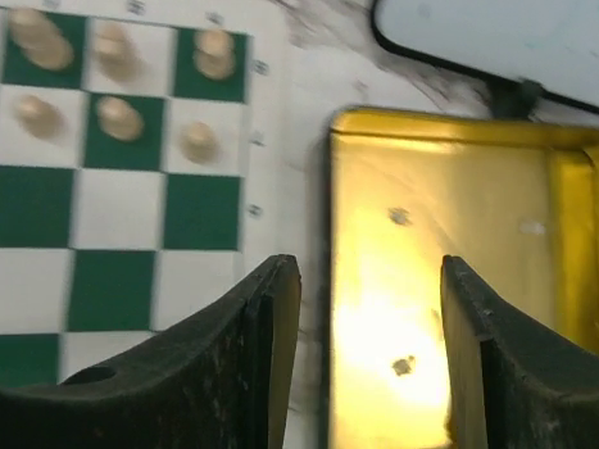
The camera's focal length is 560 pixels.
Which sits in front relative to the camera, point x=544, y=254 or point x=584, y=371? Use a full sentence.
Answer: Between point x=584, y=371 and point x=544, y=254, the nearer to the camera turns out to be point x=584, y=371.
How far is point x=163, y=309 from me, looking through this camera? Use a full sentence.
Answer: Point x=163, y=309 has a depth from the camera of 27.3 centimetres.
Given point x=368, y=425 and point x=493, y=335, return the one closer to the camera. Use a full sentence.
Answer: Depth-wise, of point x=368, y=425 and point x=493, y=335, the nearer is point x=493, y=335.
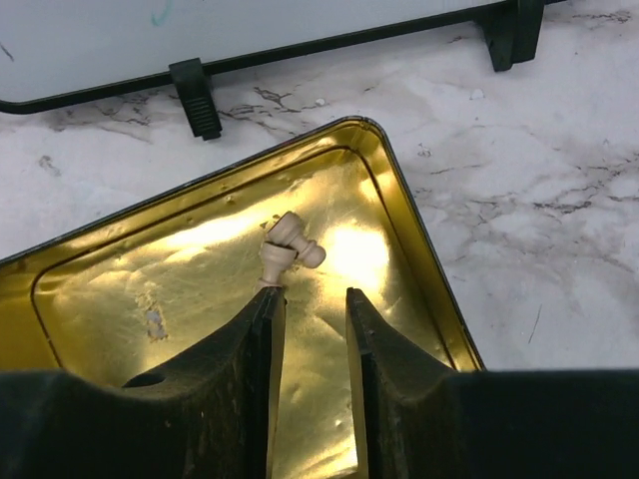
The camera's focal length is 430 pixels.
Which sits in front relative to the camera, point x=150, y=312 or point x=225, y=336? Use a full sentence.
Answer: Between point x=225, y=336 and point x=150, y=312, the nearer to the camera turns out to be point x=225, y=336.
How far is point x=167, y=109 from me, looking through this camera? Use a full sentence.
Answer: Point x=167, y=109 has a depth from the camera of 21.1 centimetres.
